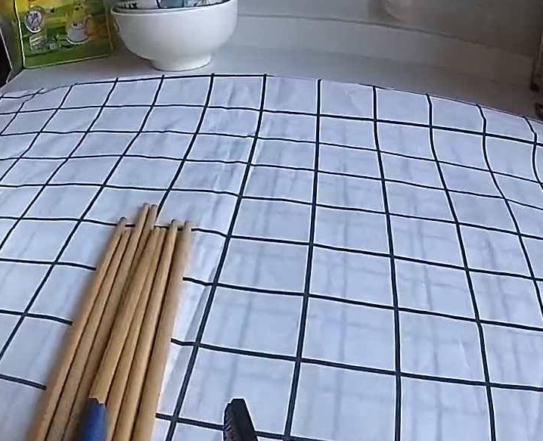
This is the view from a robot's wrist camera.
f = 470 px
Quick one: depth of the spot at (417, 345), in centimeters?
21.2 cm, roughly.
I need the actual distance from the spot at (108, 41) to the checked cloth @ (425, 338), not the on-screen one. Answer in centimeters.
Close to 50.6 cm.
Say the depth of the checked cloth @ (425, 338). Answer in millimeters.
Estimated at 215 mm.
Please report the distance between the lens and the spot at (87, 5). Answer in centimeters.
Roughly 50.9 cm from the viewpoint.
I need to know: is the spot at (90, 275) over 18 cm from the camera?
yes
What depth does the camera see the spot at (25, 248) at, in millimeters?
Around 254 mm.
